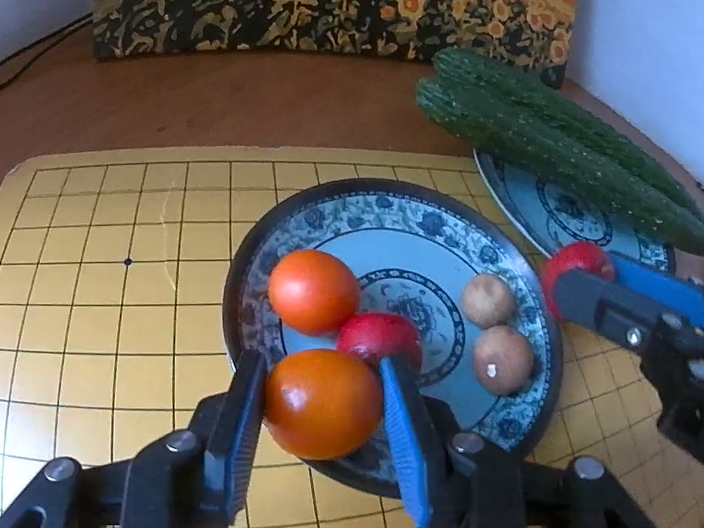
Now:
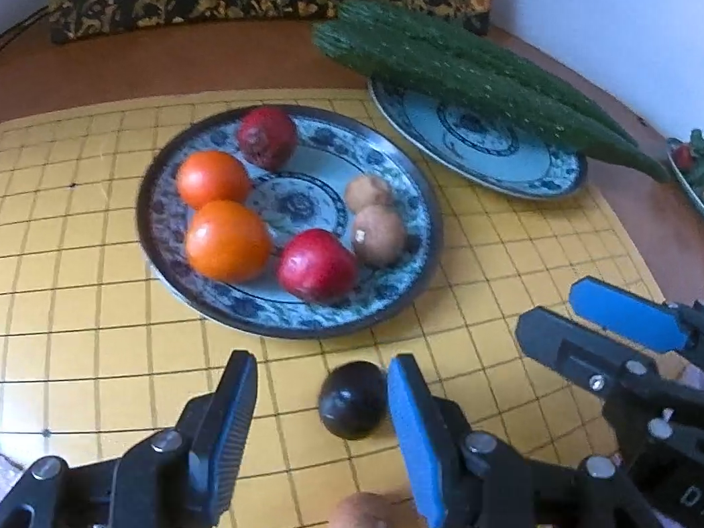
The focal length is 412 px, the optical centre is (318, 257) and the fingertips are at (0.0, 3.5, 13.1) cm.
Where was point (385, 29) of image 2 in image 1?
[491, 91]
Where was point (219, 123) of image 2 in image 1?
[315, 199]
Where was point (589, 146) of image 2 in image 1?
[680, 238]
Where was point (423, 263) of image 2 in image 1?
[545, 393]
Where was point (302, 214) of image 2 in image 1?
[417, 328]
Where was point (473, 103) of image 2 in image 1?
[579, 188]
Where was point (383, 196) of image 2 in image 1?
[500, 306]
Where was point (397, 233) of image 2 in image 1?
[523, 359]
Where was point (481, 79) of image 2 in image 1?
[592, 164]
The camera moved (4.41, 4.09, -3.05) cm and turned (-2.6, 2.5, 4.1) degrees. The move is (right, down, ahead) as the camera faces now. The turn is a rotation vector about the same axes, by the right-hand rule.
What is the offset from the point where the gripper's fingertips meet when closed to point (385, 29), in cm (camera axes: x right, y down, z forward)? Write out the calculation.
In image 1: (491, 91)
Lens distortion: too large to triangulate
Depth by eye ≈ 27.3 cm
Right of the camera ≈ 5.1 cm
Down from the camera ≈ -17.2 cm
Offset = (right, down, depth) - fingertips = (5.1, -17.2, 27.3) - (0.0, 3.5, 13.1) = (5.1, -20.7, 14.2) cm
Would the fingertips close on that exact spot? no
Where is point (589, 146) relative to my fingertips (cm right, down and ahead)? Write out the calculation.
In image 1: (680, 238)
Lens distortion: too large to triangulate
Depth by eye ≈ 24.3 cm
Right of the camera ≈ 19.6 cm
Down from the camera ≈ -8.1 cm
Offset = (right, down, depth) - fingertips = (19.6, -8.1, 24.3) - (0.0, 3.5, 13.1) = (19.6, -11.6, 11.2) cm
Would the fingertips close on that exact spot? no
